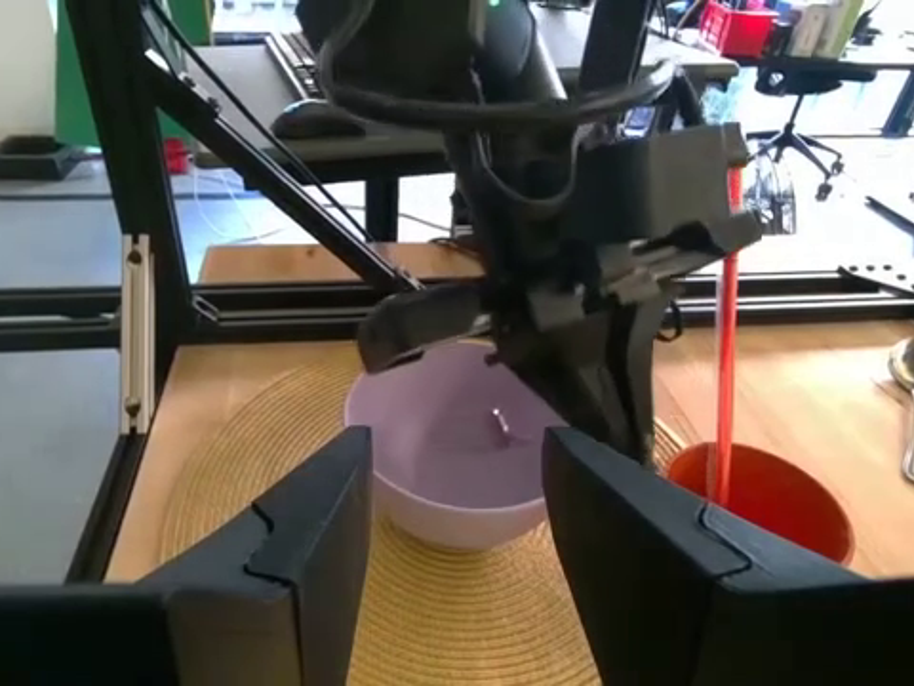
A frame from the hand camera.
Q1. Are my finger tips less than 23in off from the lavender bowl seen at 454,467?
A1. Yes

